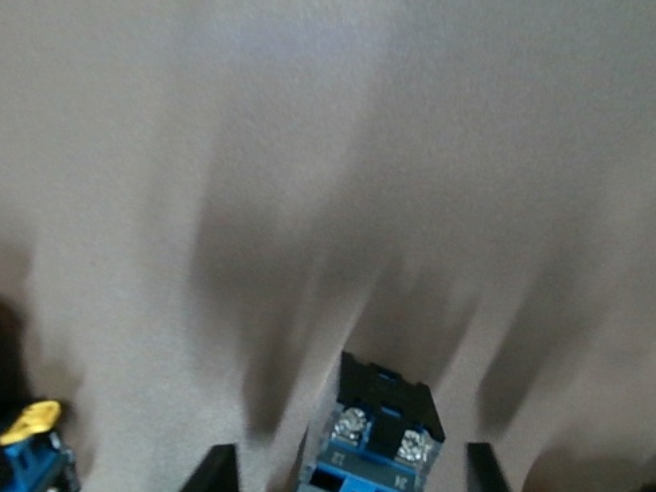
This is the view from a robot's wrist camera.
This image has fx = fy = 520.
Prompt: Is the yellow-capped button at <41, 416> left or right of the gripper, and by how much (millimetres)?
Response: Left by 86 mm

